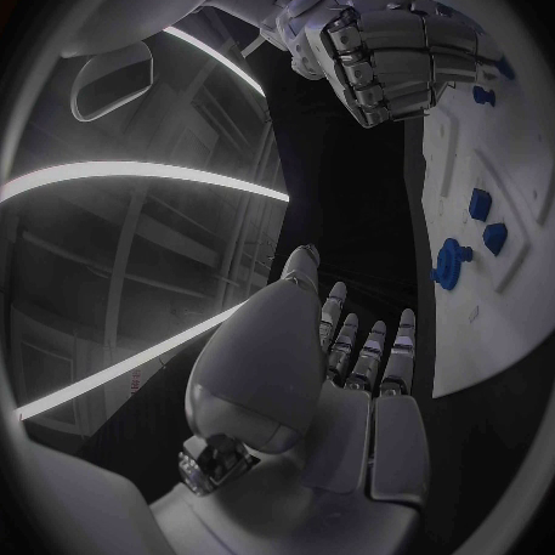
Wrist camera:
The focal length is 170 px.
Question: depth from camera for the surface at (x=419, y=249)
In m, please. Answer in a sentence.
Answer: From the lens, the surface at (x=419, y=249) is about 0.32 m away.

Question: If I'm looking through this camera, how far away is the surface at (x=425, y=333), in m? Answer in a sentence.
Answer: The distance from the camera to the surface at (x=425, y=333) comes out to 0.23 m.

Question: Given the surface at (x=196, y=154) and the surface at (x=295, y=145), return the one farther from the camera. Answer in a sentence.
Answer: Of the surface at (x=196, y=154) and the surface at (x=295, y=145), the more distant from the viewpoint is the surface at (x=196, y=154).

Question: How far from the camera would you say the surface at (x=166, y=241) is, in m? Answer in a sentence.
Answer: In this image, the depth of the surface at (x=166, y=241) is roughly 1.83 m.

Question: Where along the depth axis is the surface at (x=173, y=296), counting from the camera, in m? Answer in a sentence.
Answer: The range from the camera to the surface at (x=173, y=296) is 2.11 m.

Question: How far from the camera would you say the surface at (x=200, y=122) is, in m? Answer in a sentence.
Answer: The camera sees the surface at (x=200, y=122) at a depth of 1.94 m.

